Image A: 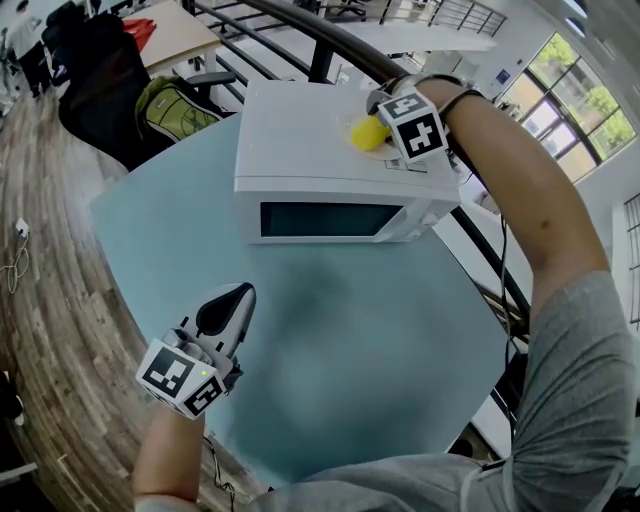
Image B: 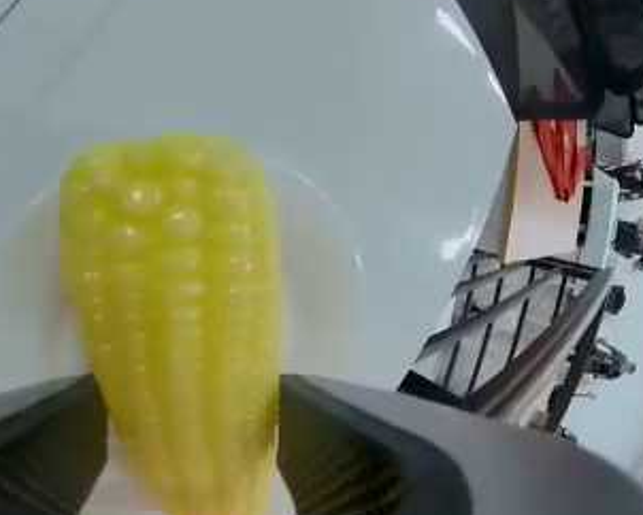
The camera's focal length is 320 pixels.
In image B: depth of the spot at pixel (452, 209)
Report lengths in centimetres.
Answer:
Approx. 23.3 cm
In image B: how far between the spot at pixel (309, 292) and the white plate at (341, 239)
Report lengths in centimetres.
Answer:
Approx. 3.1 cm
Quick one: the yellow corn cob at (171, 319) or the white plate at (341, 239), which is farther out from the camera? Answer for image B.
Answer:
The white plate
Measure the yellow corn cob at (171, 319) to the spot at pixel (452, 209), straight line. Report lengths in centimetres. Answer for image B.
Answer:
Approx. 21.0 cm
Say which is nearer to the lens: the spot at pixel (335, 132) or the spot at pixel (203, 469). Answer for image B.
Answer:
The spot at pixel (203, 469)
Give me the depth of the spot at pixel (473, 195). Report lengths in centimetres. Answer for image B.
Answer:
Approx. 25.1 cm
